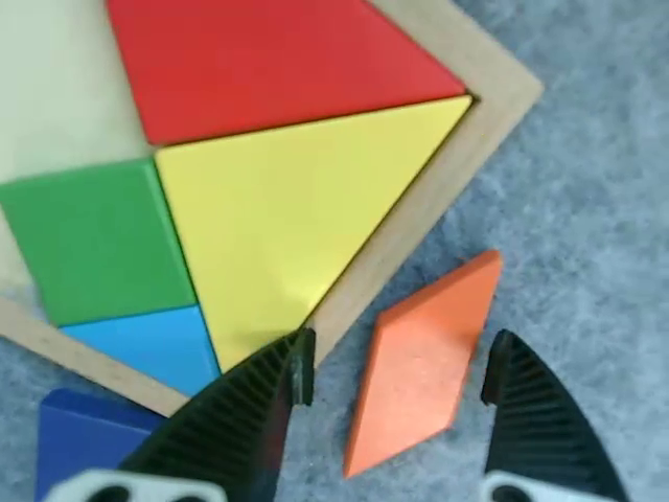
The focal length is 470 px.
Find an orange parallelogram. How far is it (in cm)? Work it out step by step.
Pixel: (423, 361)
Edge pixels: (370, 347), (465, 378)
Apparent size = √((465 − 370)² + (378 − 347)²) = 100 px
Physical size ≈ 2.6 cm
Depth = focal length × physical size / apparent size = 470 × 2.6 / 100 = 12.2 cm
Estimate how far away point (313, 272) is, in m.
0.11
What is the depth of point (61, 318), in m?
0.12
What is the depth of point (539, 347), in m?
0.12
